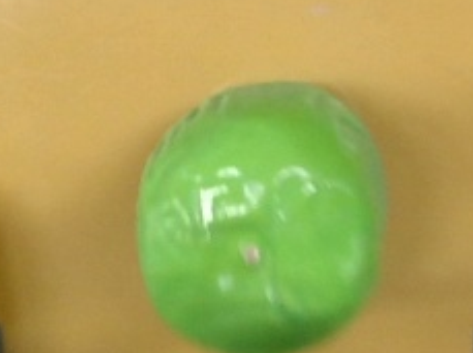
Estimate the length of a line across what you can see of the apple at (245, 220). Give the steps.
Physical span: about 6.1 cm
Opposite edges: (137, 220), (385, 220)
Span in pixels = 385 - 137 = 248 px
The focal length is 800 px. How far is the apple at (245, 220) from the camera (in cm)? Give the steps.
Depth = focal length * physical span / span in pixels = 800 * 6.1 / 248 = 19.7 cm
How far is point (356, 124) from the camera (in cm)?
22.8
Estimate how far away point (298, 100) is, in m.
0.215
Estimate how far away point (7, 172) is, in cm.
26.1
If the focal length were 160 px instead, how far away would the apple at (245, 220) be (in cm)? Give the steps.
Depth = focal length * physical span / span in pixels = 160 * 6.1 / 248 = 3.9 cm
